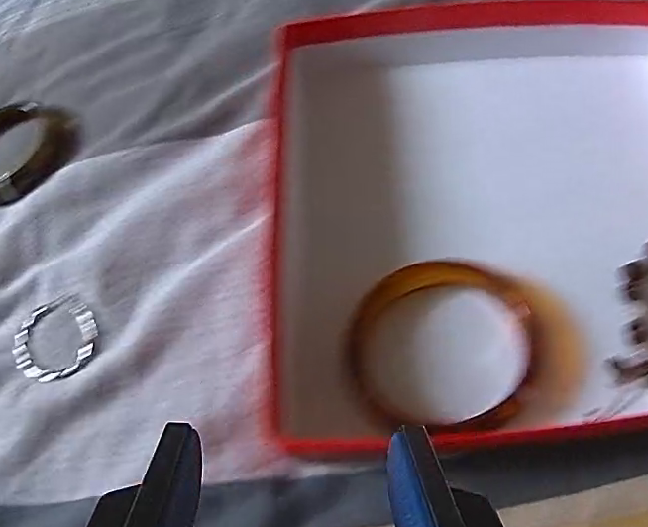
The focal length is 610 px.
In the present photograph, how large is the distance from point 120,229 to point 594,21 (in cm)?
26.2

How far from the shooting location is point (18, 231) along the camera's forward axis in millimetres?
291

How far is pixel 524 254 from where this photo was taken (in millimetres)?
250

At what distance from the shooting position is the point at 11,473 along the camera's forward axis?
22.2 centimetres

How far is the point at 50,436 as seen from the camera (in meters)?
0.231

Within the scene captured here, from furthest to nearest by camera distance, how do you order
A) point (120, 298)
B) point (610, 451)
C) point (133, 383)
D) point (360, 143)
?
point (360, 143) > point (120, 298) > point (133, 383) > point (610, 451)

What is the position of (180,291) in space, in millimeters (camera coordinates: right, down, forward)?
(-63, 12, 263)

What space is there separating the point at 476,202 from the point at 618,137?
0.085 m

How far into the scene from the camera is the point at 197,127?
31.2 cm

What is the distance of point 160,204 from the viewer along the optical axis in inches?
11.36

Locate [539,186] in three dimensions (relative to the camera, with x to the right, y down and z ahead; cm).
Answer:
(9.8, -3.5, 26.5)

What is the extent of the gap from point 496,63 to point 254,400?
0.210 meters

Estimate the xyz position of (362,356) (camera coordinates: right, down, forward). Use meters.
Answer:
(0.015, 0.036, 0.238)

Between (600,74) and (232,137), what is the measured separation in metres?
0.198

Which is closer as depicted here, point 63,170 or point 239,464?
point 239,464

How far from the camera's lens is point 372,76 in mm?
309

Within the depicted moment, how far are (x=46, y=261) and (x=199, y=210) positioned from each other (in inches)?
3.21

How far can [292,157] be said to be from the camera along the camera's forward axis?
0.905ft

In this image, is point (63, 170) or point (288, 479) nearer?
point (288, 479)

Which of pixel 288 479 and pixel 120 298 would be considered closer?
pixel 288 479

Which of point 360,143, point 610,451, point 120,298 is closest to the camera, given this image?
point 610,451

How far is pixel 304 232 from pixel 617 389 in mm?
147

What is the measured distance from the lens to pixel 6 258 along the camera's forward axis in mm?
283
